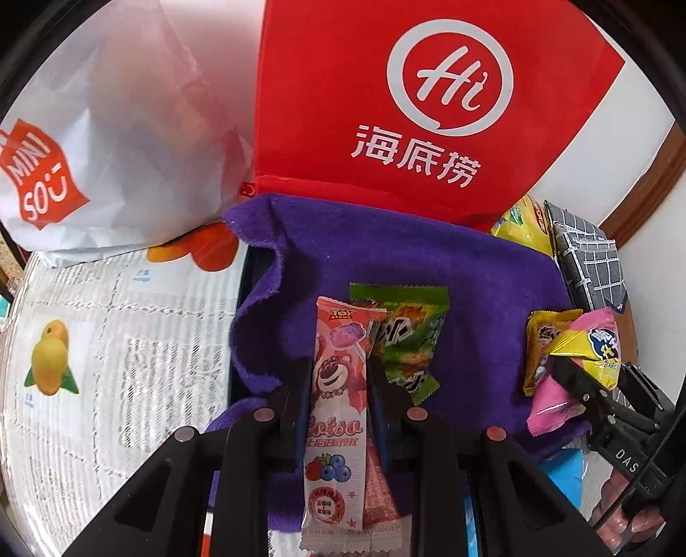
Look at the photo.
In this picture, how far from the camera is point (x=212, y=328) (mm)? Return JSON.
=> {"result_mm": 162}
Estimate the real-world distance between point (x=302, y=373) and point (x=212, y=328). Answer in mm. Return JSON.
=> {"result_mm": 93}
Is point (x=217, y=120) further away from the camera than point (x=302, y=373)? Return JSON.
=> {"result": true}
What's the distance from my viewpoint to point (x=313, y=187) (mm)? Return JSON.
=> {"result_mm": 183}
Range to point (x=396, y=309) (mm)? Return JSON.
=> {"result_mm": 137}
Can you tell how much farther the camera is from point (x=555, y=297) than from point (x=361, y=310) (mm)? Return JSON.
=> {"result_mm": 98}
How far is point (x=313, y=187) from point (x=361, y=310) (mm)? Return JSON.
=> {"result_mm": 107}
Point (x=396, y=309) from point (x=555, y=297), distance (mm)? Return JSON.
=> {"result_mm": 235}
